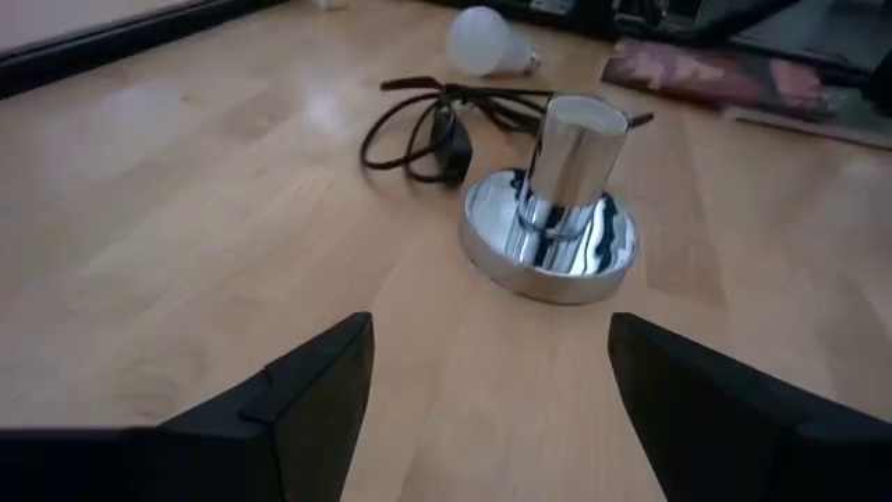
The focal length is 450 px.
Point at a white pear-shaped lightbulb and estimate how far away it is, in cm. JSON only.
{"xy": [488, 49], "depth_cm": 41.5}
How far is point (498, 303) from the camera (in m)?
0.222
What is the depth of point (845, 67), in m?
0.533
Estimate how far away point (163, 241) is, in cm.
21.8
